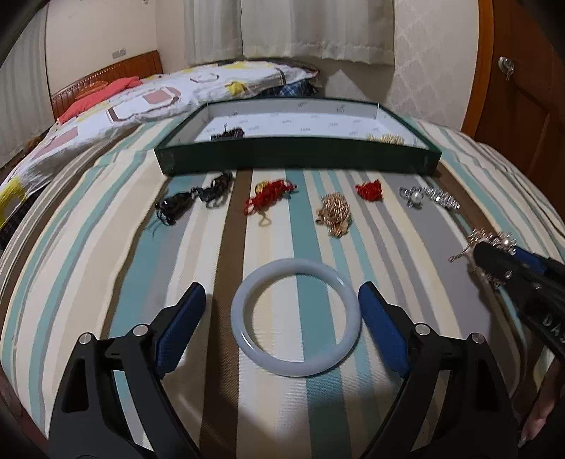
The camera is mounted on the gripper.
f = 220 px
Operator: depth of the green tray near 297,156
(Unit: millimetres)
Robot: 208
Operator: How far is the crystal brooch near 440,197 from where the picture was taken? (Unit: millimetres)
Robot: 180
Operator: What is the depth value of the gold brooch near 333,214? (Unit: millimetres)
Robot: 160
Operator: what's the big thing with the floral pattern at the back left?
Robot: It's a bed with a floral cover on it.
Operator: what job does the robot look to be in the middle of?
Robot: It looks like it's sorting small brooch-like pieces between the table and a tray.
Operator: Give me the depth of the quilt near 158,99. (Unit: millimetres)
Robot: 547
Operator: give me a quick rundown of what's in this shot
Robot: A striped round table holds a dark-rimmed tray with a white inside, several small ornate pieces and a round green-rimmed disc, with black gripper parts in front and a bed behind.
